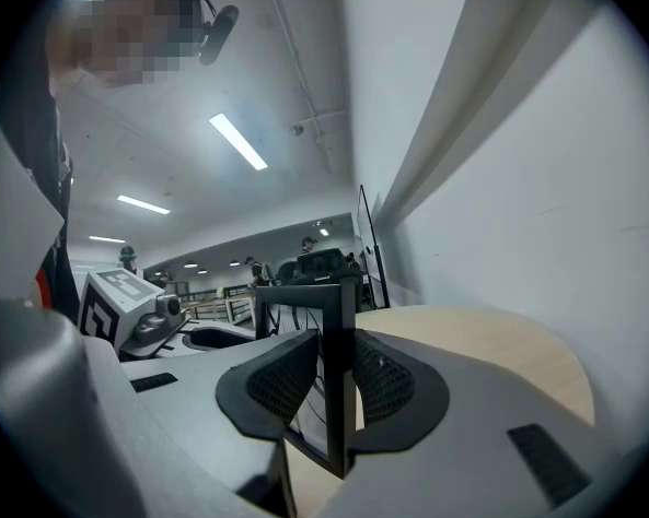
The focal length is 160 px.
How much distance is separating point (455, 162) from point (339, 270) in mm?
850

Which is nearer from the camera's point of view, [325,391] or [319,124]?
[325,391]

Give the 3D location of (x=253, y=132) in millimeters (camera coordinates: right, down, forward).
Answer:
(-1118, -1949, 2063)

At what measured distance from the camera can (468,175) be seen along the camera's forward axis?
46.5 centimetres

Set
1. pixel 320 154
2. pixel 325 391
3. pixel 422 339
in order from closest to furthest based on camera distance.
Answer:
pixel 325 391
pixel 422 339
pixel 320 154

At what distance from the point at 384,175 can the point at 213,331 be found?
1282mm

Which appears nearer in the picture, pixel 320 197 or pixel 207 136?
pixel 207 136

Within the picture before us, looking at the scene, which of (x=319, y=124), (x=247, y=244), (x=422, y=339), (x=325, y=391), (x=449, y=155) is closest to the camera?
(x=325, y=391)

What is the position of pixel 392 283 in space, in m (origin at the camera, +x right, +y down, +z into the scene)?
(0.989, 0.365, 2.300)

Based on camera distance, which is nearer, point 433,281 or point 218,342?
point 218,342

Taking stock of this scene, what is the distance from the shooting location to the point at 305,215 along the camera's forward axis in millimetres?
3545

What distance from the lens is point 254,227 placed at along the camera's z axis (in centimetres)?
376.6

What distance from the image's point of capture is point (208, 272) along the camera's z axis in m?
4.513

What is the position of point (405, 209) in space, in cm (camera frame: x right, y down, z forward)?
(66.5, -40.7, 123.8)

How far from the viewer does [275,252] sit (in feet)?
13.797

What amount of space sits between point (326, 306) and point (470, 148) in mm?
747

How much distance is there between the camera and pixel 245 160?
2.653m

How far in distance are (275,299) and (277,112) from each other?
272.4 centimetres

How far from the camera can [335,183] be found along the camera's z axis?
3.430 metres

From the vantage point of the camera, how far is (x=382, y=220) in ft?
6.270

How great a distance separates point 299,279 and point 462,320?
0.897 m

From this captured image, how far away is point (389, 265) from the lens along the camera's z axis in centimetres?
228.3

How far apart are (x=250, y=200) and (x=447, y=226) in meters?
4.149
